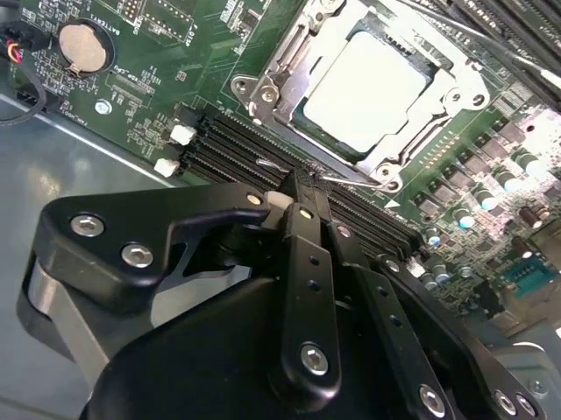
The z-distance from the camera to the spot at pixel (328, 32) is 13.9 cm.
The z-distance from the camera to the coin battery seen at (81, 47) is 14.9 cm.
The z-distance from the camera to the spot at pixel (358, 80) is 14.9 cm.
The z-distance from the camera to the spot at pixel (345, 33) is 13.9 cm.
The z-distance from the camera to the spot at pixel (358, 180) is 18.5 cm.
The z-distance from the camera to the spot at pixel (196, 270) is 10.2 cm.
